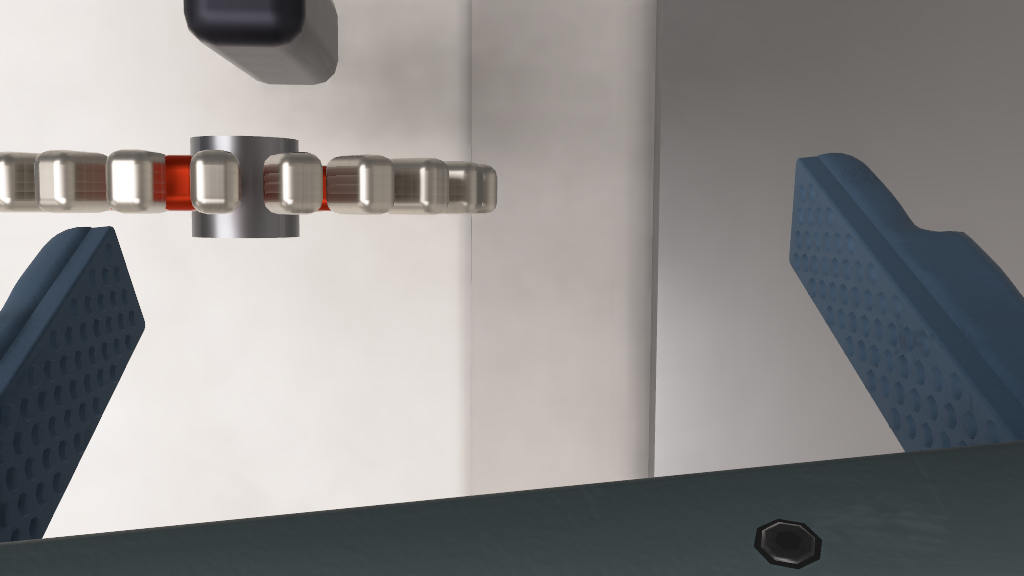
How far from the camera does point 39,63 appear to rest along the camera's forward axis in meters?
0.361

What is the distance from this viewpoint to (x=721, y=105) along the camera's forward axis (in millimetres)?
364

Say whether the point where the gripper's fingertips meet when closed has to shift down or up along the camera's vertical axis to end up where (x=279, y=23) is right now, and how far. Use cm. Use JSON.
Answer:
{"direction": "up", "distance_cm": 5.7}

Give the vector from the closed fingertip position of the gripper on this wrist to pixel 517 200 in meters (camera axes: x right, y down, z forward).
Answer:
(0.010, -0.026, 0.209)

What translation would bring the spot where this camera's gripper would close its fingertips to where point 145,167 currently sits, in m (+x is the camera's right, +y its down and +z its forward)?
(-0.060, -0.015, 0.018)

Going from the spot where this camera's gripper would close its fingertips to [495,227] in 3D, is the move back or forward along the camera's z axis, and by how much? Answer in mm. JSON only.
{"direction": "forward", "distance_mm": 210}

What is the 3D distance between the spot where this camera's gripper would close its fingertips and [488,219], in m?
0.210

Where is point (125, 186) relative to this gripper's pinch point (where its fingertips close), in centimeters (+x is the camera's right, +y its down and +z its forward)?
(-6.3, -1.1, 1.7)

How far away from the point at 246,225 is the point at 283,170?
51mm

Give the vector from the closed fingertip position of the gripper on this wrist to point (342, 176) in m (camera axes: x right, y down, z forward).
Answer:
(-0.026, -0.015, 0.034)

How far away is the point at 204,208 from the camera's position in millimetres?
182

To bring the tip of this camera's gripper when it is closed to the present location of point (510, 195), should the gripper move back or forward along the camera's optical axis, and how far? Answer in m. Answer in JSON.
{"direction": "forward", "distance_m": 0.209}

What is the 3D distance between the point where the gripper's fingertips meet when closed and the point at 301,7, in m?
0.108

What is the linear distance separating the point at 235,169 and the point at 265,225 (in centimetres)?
5.1

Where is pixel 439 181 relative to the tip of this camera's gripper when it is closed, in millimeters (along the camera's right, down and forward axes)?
(-7, -15, 42)

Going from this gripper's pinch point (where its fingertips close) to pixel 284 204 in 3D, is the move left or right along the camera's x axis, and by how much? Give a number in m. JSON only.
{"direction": "left", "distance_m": 0.035}

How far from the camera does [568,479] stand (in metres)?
0.383

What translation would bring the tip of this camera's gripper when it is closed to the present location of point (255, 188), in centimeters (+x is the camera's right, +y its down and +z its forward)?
(-5.2, -1.6, 6.8)

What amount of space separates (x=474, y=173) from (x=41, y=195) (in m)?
0.088

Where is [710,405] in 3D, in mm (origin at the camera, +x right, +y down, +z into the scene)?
(76, 45, 373)
